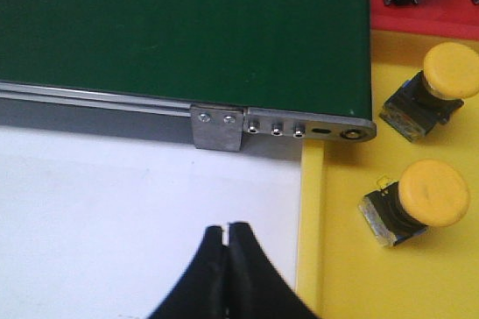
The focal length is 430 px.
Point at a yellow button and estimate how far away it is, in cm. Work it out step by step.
Location: (434, 196)
Edge pixels: (411, 216), (456, 171)
Span in pixels = √((456 − 411)² + (216 − 171)²) = 64 px
True span ≈ 3.7 cm
Depth = focal length × true span ÷ span in pixels = 430 × 3.7 ÷ 64 = 24.9 cm
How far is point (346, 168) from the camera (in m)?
0.320
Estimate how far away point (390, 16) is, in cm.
37.0
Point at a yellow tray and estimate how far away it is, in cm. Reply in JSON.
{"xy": [425, 299], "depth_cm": 28.7}
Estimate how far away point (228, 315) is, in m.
0.095
